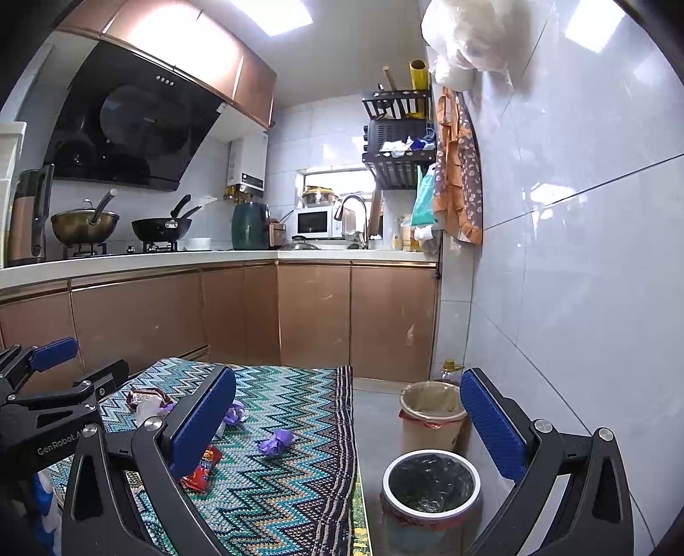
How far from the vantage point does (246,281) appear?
1.243 metres

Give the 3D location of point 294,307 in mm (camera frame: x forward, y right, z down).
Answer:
(1517, -311, 98)

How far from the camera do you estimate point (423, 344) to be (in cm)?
134.9

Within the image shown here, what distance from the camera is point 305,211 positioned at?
78.65 inches

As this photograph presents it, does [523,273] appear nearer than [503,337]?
Yes

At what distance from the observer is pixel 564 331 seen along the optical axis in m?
0.304

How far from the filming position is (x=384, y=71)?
39.00 inches

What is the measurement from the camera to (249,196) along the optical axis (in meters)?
1.879

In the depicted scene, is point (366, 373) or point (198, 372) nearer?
point (198, 372)

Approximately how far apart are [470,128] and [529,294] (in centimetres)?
77.6

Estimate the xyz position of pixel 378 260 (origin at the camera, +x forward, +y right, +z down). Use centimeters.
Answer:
(135.2, 15.5, -15.8)

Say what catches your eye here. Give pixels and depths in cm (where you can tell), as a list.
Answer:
- black-lined bin (430, 481): 58.6 cm
- beige-lined bin (432, 404): 98.8 cm
- small purple wad (277, 442): 36.1 cm
- dark-rimmed wrapper (145, 396)

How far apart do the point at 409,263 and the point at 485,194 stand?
22.59 inches

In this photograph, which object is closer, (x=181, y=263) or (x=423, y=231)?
(x=181, y=263)

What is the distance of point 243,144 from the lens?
163.8cm

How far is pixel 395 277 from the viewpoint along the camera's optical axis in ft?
4.390

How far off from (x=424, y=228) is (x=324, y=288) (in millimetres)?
654

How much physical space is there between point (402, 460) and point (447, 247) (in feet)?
2.801
